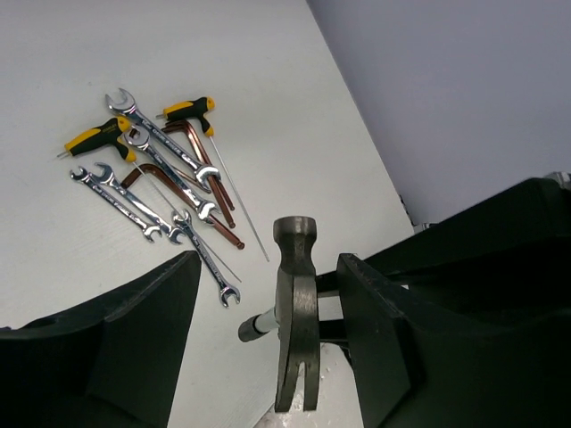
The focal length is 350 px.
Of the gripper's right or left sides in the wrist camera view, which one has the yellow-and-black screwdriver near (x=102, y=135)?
Left.
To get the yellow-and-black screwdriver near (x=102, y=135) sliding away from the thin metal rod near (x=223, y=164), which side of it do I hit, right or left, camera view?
Right.
